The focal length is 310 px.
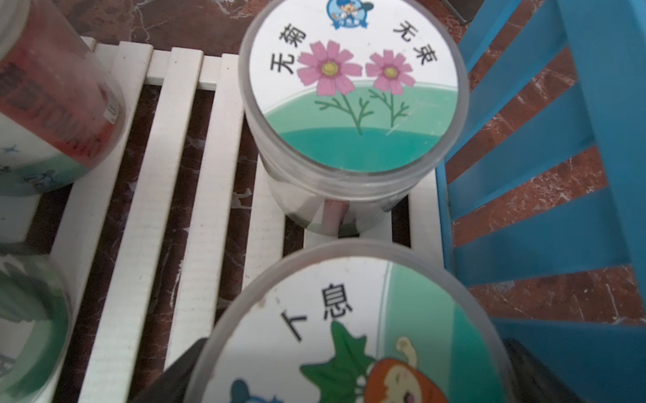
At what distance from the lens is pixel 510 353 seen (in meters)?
0.084

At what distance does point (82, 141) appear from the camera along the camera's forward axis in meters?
0.165

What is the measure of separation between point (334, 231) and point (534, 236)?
0.091 metres

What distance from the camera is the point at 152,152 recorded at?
18.5 cm

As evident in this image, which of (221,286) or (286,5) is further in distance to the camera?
(221,286)

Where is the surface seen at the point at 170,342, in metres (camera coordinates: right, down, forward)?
(-0.072, 0.062, 0.161)

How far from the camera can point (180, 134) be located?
0.621 ft

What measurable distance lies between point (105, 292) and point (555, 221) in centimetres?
21.5

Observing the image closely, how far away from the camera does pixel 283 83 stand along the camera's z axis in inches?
4.08

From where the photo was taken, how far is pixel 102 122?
6.80 inches

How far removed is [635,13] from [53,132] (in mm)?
218

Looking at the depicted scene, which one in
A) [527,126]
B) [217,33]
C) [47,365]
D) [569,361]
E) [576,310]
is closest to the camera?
[569,361]

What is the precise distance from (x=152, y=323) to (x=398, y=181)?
152 millimetres

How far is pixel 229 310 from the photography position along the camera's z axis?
0.084 metres

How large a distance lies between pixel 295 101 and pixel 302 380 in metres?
0.075

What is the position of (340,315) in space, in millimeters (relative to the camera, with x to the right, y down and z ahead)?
(5, 26, 79)

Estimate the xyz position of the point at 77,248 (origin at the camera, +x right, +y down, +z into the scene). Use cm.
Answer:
(-12.2, 2.1, 17.0)

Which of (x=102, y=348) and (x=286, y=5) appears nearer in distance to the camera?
(x=286, y=5)

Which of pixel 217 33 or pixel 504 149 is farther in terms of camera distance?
pixel 217 33

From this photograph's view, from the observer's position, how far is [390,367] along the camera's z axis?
0.075 m

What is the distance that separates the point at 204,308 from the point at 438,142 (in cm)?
13.5

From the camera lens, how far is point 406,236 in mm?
188

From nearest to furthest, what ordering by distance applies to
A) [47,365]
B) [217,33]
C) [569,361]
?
[569,361] < [47,365] < [217,33]
